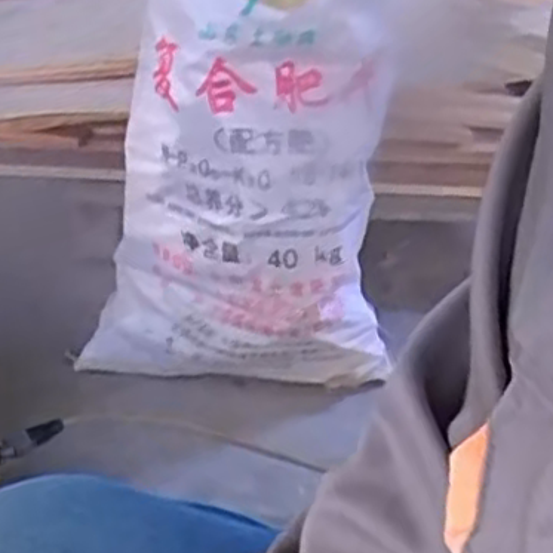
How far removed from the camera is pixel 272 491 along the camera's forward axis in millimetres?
1239

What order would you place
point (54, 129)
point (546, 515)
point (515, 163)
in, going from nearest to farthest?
point (546, 515) → point (515, 163) → point (54, 129)

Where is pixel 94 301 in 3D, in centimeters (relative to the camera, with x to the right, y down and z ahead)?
(-33.4, 4.6, 171.0)

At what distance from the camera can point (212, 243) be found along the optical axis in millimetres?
1293

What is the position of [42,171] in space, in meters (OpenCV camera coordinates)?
(-0.425, -0.191, 1.686)

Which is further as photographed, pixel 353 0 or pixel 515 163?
pixel 353 0

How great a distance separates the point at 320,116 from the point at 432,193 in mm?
583

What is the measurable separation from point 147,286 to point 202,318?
0.323 feet

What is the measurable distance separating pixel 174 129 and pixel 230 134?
0.296 ft

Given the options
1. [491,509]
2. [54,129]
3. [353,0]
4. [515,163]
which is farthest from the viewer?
[54,129]

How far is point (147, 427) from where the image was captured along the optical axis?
1222mm

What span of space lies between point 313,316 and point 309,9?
43.6 cm

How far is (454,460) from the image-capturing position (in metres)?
0.28

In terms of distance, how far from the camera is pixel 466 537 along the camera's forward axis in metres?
0.27

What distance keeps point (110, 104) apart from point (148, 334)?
38.4cm

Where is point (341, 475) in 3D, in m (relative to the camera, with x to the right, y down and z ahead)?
(0.027, 0.081, 0.387)

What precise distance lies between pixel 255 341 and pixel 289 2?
475mm

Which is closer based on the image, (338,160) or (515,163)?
(515,163)

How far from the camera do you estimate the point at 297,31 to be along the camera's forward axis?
1.17m

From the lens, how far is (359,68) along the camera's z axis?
4.134 feet

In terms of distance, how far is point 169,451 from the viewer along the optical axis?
1.24 m

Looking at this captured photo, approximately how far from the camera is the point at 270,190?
4.105 feet
